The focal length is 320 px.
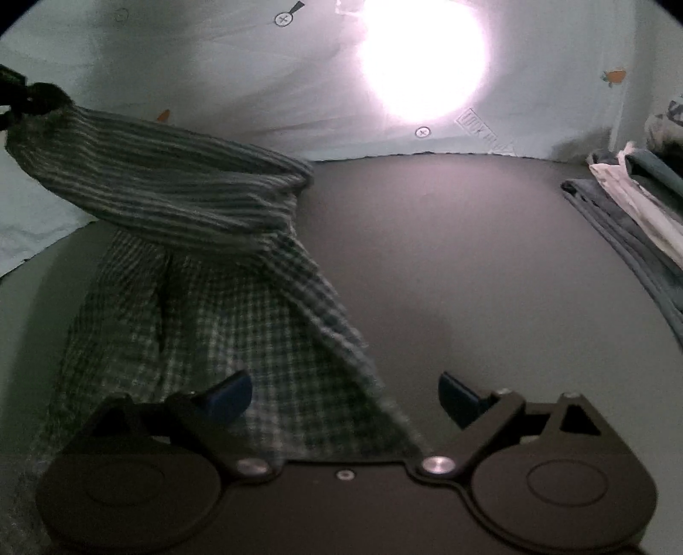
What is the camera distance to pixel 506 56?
0.35 meters

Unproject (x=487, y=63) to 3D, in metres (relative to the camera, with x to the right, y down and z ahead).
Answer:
(0.214, -0.362, 0.356)

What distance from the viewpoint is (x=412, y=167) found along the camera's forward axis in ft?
1.49

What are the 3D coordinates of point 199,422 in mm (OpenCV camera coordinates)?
(-39, 32, 72)

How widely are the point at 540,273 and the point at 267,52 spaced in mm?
459

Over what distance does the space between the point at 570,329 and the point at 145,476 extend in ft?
0.91

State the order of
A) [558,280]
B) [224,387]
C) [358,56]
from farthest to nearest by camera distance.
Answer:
[358,56]
[558,280]
[224,387]

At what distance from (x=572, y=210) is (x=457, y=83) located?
253mm

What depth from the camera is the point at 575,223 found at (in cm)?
32.4

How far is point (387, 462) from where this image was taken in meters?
0.06

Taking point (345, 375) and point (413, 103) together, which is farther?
point (413, 103)

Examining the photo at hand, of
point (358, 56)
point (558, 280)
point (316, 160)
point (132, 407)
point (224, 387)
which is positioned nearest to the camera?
point (132, 407)

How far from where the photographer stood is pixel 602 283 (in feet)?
0.81

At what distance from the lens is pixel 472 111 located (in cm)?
41.8

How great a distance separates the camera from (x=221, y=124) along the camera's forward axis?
0.44 meters

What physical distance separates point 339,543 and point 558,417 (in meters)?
0.07

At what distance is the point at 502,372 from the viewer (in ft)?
0.65

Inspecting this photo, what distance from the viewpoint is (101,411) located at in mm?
67

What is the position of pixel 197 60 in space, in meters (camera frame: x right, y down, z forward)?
(-0.230, -0.360, 0.339)

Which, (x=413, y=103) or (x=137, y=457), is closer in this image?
(x=137, y=457)

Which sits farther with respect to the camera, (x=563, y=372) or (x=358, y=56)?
(x=358, y=56)

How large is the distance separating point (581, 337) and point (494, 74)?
0.42m

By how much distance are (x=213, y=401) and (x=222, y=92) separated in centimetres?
48.6
